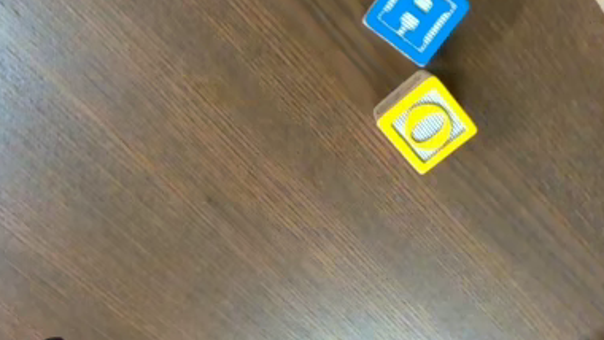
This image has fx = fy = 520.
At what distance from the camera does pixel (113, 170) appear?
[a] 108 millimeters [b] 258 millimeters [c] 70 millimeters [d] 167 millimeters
b
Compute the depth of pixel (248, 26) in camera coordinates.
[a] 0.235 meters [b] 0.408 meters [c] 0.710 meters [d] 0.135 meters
a
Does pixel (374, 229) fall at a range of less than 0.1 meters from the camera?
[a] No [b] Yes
a
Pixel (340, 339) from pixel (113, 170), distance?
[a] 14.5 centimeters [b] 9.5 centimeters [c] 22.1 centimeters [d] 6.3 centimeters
a
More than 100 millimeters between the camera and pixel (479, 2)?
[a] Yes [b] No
a
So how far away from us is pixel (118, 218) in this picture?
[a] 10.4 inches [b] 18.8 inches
a
